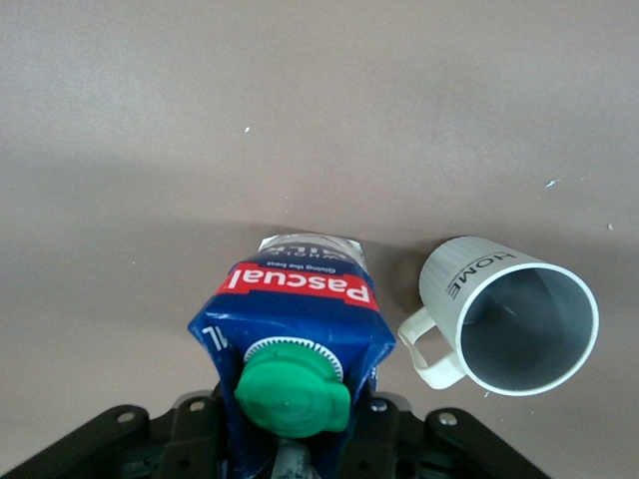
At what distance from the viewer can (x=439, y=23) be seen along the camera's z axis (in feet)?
0.876

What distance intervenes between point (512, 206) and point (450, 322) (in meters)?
0.126

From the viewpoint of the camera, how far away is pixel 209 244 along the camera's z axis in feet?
0.964

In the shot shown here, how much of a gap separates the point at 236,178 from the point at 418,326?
0.575 feet

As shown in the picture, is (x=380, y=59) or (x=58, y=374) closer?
(x=380, y=59)

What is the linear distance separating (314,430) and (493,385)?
0.140 meters

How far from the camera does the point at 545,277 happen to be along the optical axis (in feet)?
0.791

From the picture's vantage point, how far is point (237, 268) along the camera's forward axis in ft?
0.453

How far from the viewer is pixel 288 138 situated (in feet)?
0.919

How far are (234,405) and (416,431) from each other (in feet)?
0.179

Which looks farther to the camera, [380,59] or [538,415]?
[538,415]

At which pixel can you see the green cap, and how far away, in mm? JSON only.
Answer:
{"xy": [291, 390], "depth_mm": 110}

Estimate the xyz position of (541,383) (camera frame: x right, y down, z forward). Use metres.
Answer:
(0.124, 0.079, 0.218)

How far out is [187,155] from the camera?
11.07 inches

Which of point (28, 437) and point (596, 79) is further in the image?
point (28, 437)

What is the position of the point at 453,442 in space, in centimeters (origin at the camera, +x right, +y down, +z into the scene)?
(3.4, 5.1, 9.9)

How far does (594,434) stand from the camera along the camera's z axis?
0.329 m

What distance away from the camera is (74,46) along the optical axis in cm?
26.6
